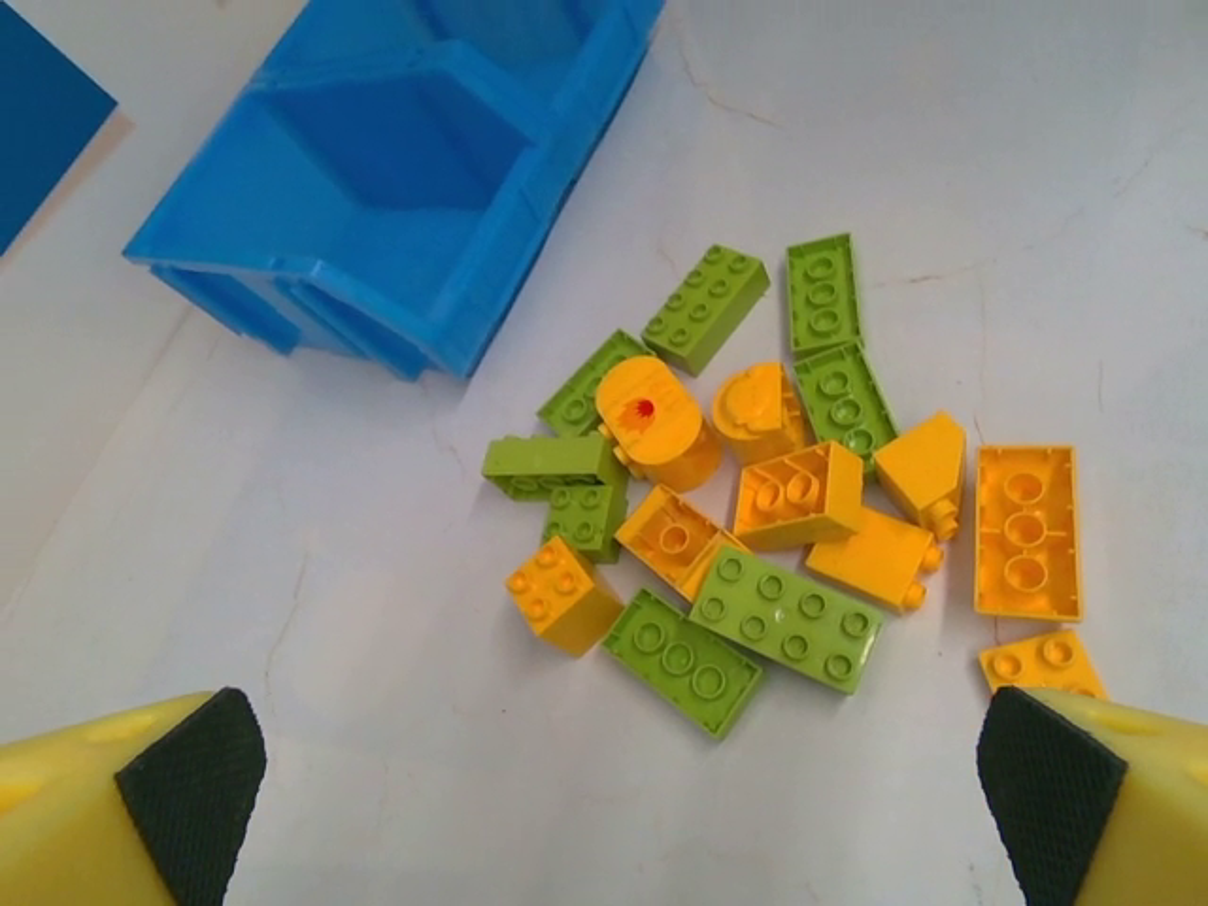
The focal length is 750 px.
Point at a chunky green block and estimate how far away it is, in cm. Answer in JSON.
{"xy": [706, 678], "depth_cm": 29.1}
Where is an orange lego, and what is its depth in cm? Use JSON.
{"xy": [569, 604], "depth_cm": 29.9}
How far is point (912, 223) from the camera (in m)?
0.360
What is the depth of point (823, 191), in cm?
39.3
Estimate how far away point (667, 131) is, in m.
0.471
